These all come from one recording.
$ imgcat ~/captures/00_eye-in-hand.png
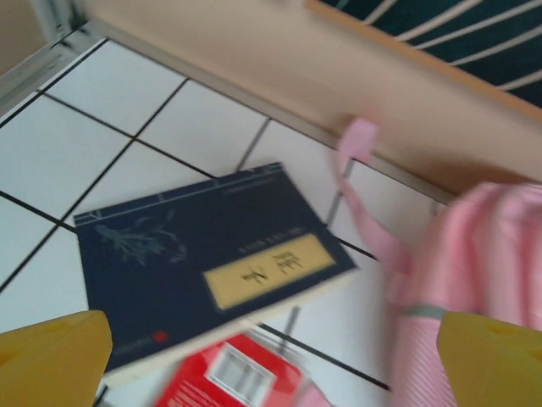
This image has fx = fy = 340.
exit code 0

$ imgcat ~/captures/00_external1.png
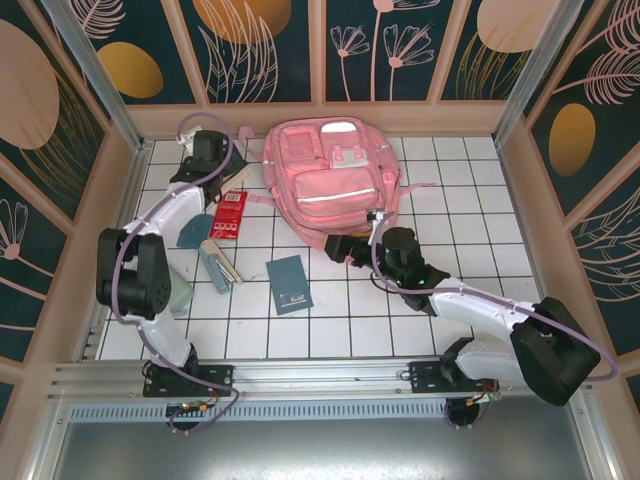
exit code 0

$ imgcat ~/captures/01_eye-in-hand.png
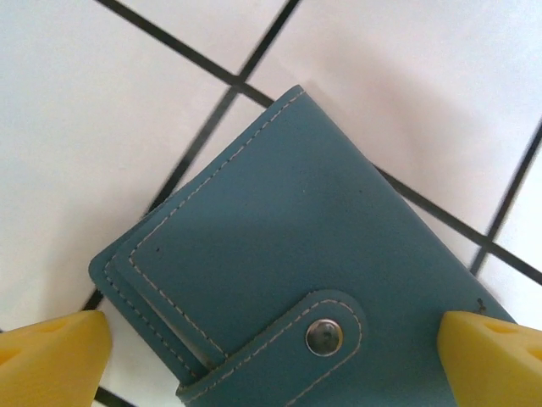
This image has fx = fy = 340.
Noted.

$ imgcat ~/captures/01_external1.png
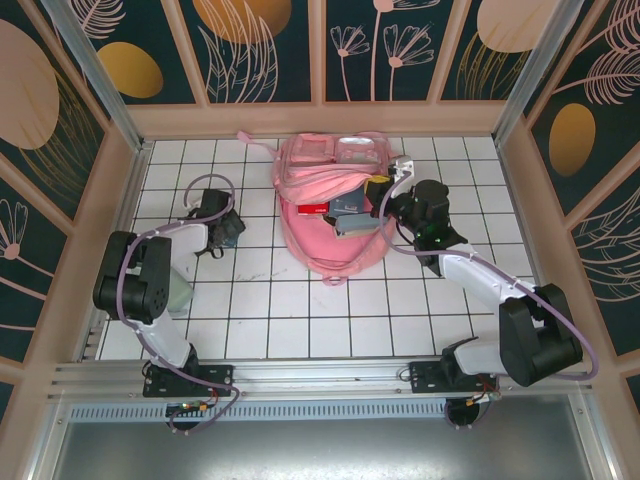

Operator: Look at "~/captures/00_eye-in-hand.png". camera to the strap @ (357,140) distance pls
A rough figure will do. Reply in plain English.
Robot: Its depth is about 0.35 m.
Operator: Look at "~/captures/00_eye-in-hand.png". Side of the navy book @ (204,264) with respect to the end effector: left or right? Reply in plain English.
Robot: That's left.
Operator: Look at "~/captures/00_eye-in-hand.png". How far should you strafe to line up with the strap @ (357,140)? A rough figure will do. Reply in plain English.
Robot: Just about 0.09 m right.
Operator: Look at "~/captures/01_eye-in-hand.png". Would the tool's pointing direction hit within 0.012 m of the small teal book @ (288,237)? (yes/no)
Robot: no
